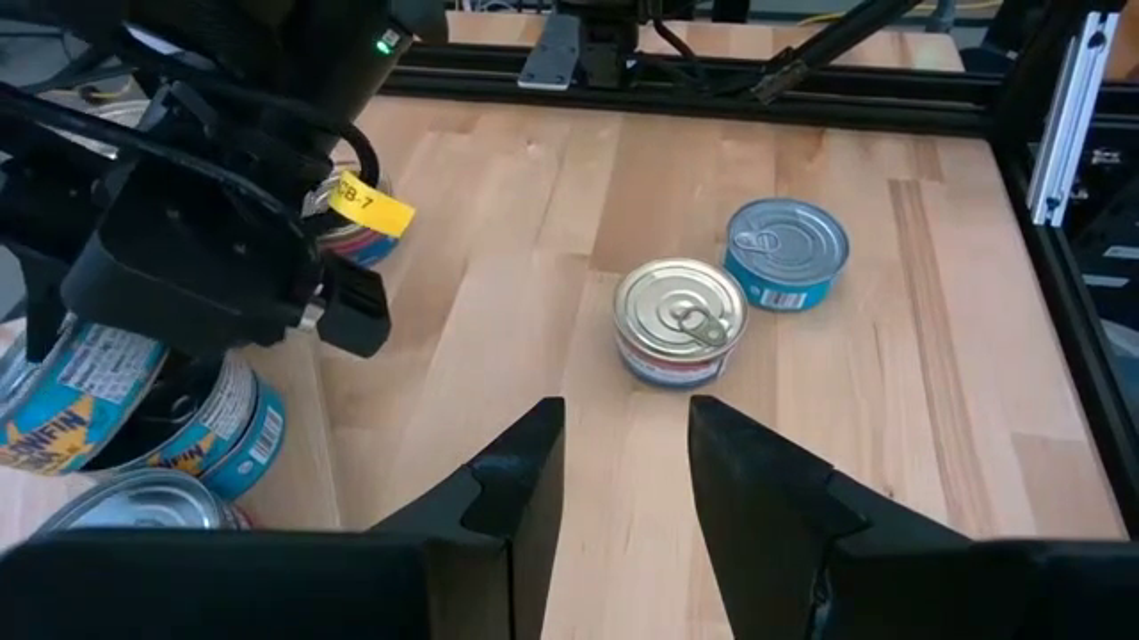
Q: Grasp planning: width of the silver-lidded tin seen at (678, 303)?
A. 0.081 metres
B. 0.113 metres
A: A
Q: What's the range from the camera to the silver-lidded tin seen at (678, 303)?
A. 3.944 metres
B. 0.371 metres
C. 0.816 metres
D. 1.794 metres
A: B
